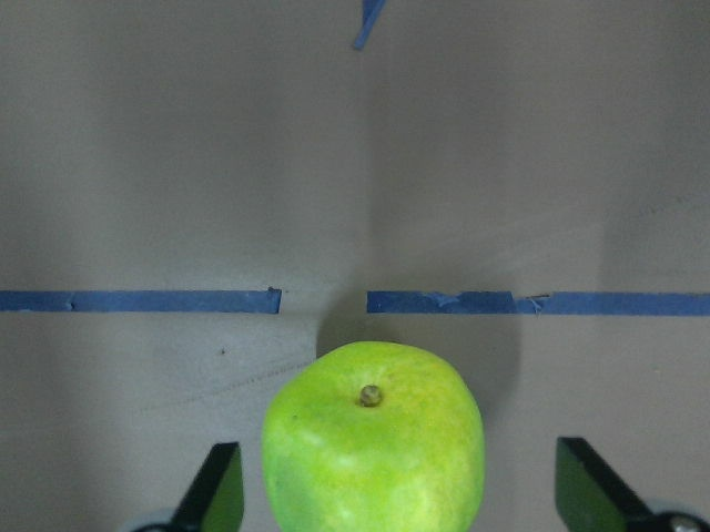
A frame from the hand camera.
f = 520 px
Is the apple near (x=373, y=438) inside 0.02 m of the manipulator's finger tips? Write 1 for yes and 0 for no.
1
